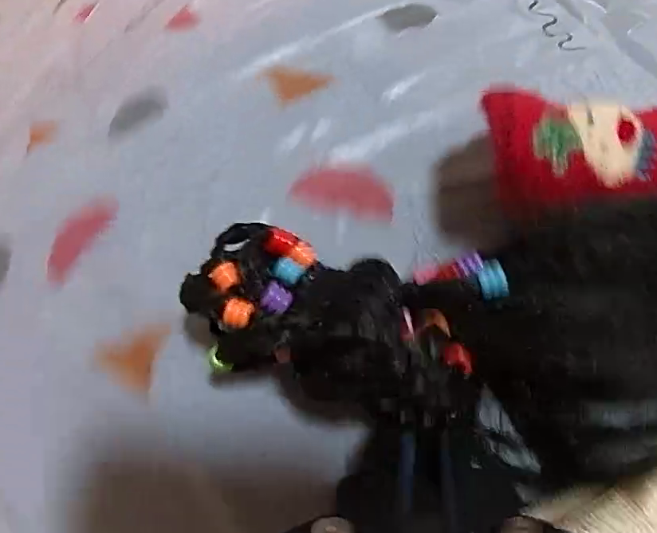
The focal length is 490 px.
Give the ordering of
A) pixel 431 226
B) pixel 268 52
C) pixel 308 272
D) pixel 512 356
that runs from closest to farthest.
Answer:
1. pixel 512 356
2. pixel 308 272
3. pixel 431 226
4. pixel 268 52

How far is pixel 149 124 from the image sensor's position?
0.208 m

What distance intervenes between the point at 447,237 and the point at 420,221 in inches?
0.42

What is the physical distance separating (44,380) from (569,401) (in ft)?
0.543

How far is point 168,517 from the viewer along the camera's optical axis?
4.69 inches

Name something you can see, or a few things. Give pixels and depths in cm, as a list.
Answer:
- patterned tablecloth (187,68): 22.4 cm
- red knitted sock (594,147): 11.7 cm

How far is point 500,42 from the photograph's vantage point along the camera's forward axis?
0.655ft

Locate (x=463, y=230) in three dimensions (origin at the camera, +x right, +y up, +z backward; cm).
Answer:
(4.2, 1.2, -15.0)

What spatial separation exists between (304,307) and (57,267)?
0.391 feet

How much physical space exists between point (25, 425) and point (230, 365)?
0.281 ft

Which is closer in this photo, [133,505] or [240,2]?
[133,505]

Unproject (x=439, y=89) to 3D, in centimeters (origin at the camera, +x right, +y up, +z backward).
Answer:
(4.3, 7.3, -18.7)

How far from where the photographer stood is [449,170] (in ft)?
0.539

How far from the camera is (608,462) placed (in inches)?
3.58

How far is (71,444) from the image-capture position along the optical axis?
0.136m

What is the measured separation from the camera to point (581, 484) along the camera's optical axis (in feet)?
0.322

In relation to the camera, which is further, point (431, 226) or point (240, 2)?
point (240, 2)

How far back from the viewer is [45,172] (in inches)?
8.41
